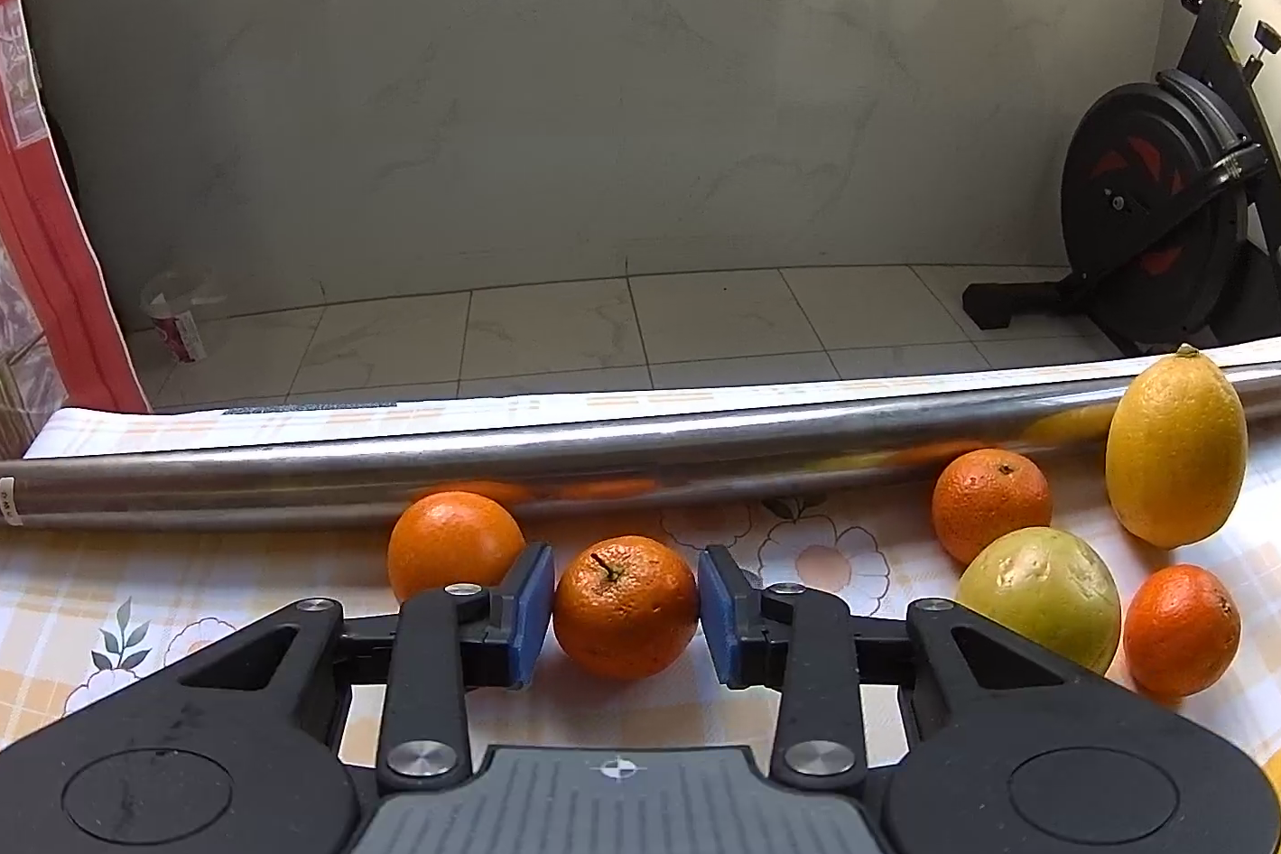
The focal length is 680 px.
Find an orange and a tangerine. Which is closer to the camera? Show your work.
Orange: pixel (625, 602), depth ≈ 12.8 cm
Tangerine: pixel (450, 537), depth ≈ 15.6 cm
Depths: 12.8 < 15.6
Closer to the camera: orange
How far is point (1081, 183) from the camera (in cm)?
104.1
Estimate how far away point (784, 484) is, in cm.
19.5
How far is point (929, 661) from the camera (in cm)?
7.9
